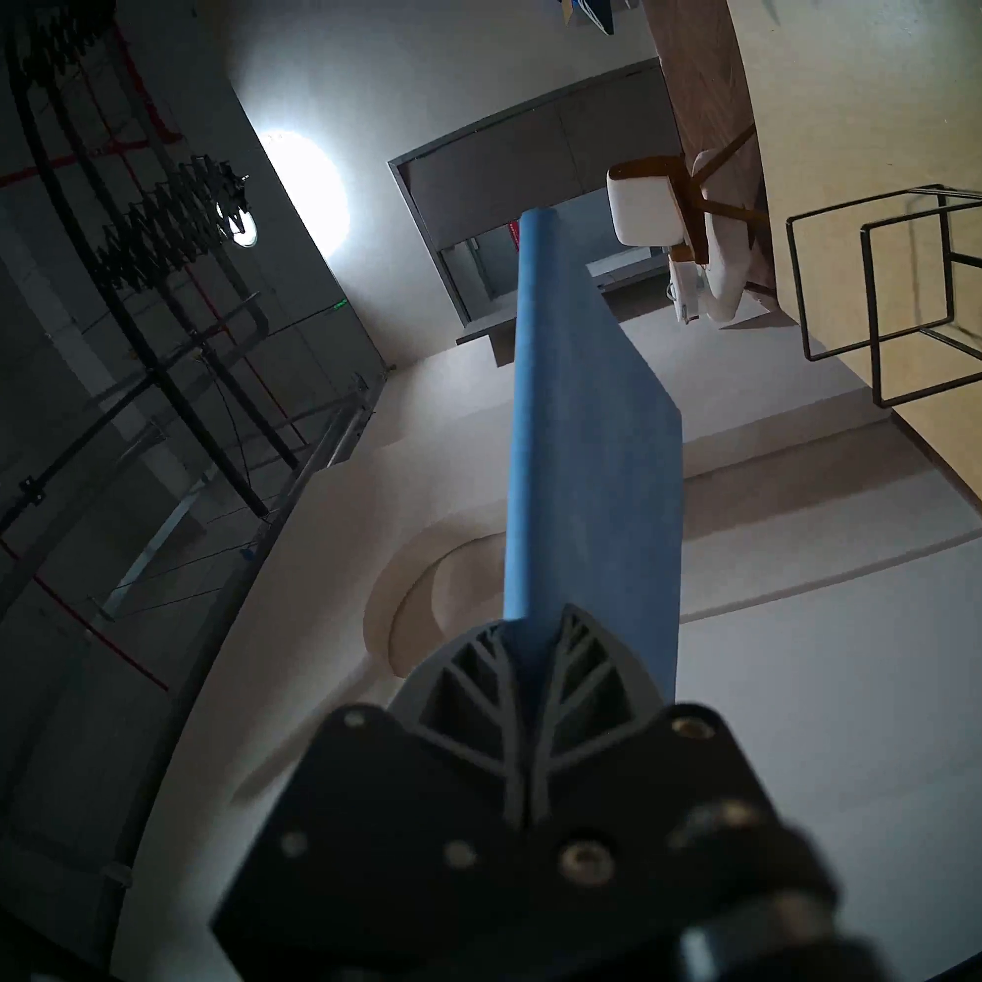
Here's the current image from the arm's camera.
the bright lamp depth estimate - 3.43 meters
